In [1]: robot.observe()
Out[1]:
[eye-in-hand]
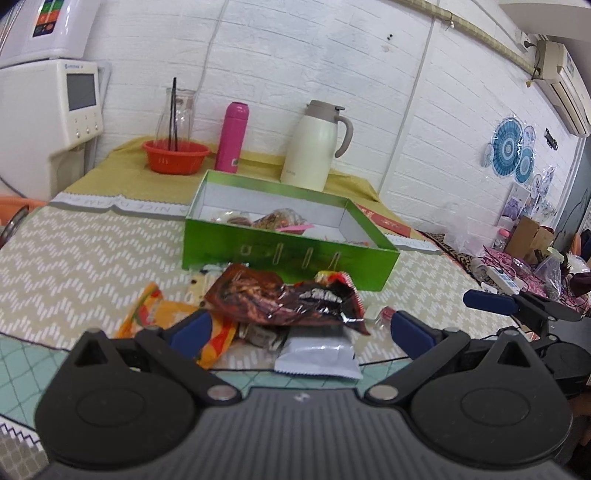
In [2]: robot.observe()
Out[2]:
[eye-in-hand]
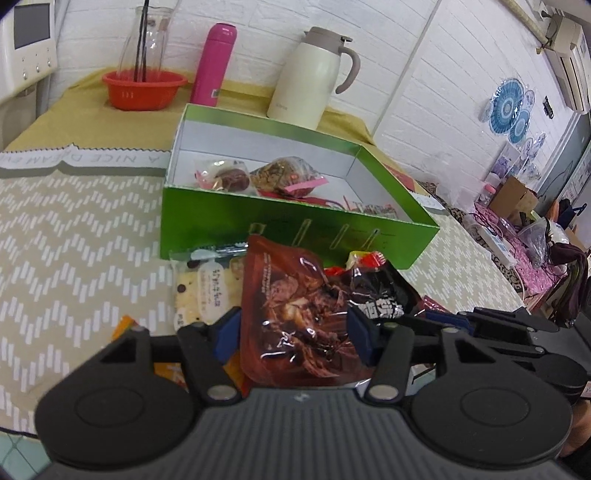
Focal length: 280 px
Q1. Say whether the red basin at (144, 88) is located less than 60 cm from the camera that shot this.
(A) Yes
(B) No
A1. A

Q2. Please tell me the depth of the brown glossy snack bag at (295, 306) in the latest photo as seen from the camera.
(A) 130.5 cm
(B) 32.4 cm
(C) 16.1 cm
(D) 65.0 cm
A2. C

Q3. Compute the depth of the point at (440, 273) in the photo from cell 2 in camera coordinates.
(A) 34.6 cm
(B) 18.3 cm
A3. A

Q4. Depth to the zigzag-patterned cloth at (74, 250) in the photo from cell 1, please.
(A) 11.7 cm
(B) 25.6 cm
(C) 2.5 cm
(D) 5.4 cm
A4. B

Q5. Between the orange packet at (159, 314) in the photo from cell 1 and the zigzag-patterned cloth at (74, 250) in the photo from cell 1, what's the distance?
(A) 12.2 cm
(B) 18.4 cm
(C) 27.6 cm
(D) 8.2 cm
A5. B

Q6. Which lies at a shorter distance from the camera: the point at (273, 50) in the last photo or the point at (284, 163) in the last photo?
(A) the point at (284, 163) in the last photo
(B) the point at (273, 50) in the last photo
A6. A

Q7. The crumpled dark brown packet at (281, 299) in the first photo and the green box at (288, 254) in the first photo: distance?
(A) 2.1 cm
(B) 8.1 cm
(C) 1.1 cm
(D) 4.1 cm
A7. B

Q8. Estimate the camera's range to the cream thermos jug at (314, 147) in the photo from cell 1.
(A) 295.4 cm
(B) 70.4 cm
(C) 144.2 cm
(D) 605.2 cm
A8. B

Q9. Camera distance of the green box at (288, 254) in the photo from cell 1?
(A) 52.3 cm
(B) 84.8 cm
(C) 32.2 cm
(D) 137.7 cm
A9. C

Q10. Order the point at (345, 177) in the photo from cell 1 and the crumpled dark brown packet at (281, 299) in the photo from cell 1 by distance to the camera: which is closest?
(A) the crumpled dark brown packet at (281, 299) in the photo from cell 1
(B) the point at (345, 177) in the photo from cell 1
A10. A

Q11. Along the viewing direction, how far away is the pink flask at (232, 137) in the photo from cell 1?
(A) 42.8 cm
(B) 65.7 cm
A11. B

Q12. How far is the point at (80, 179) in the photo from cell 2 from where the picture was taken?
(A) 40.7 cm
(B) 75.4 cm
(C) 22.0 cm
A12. C

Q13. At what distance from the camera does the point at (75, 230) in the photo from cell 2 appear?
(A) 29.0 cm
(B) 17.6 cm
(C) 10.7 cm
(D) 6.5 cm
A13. B

